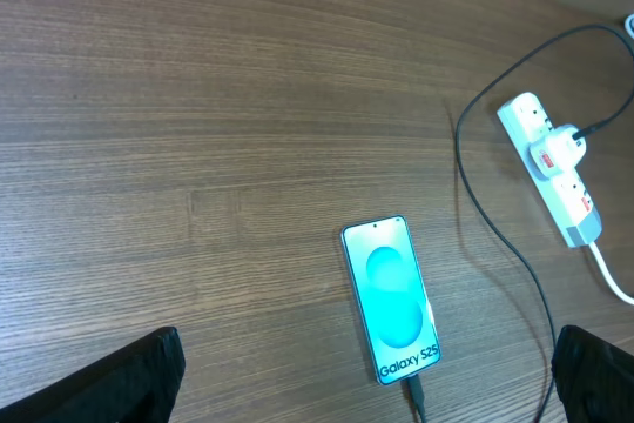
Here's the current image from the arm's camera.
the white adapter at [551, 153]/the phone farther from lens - The white adapter
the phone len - 14.6 centimetres
